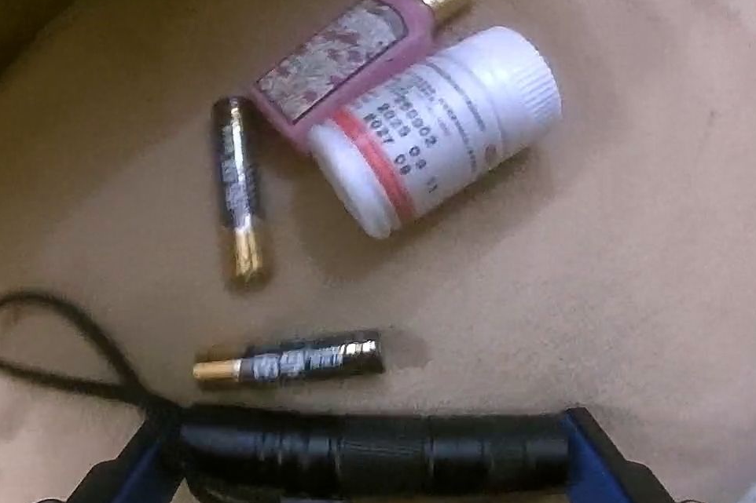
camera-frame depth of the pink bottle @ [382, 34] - 9 cm
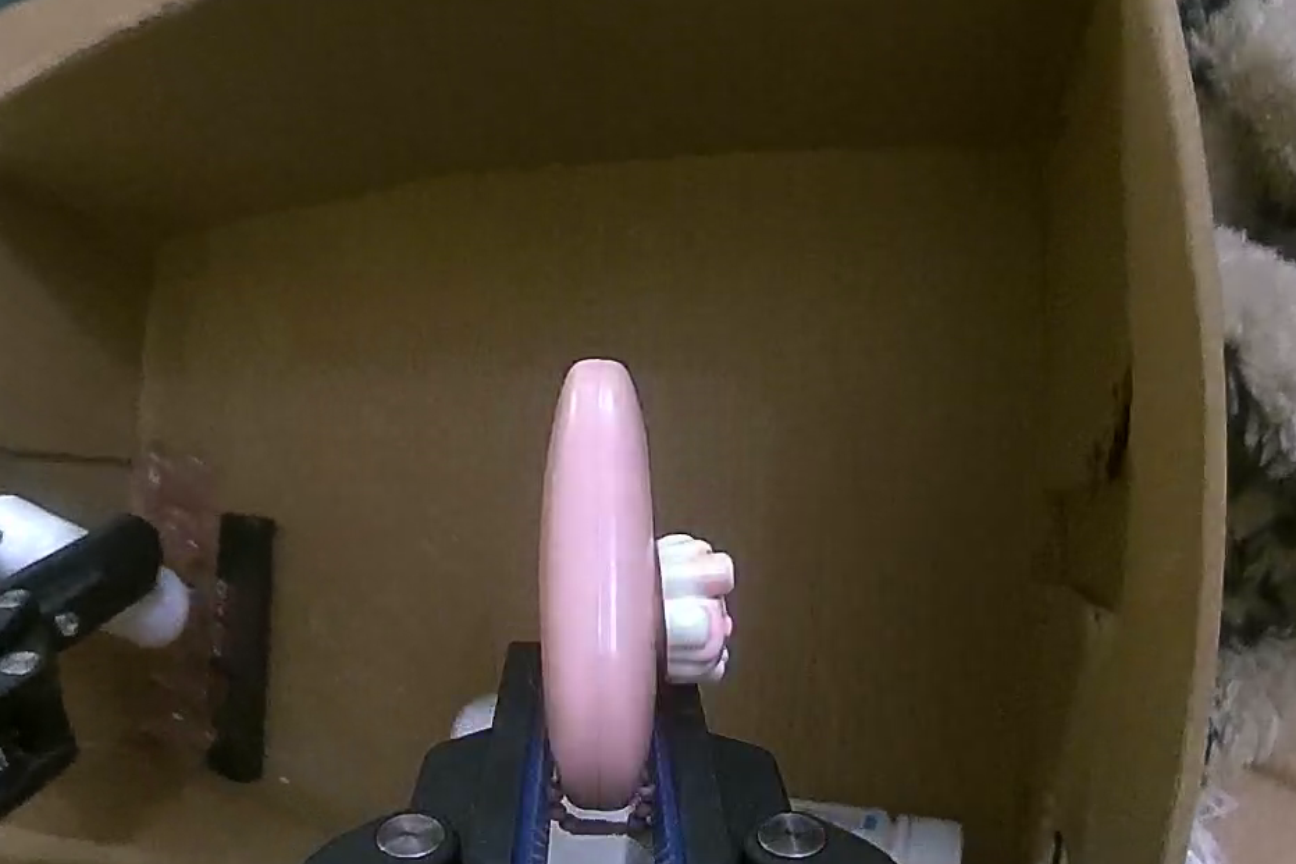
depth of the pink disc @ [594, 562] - 10 cm
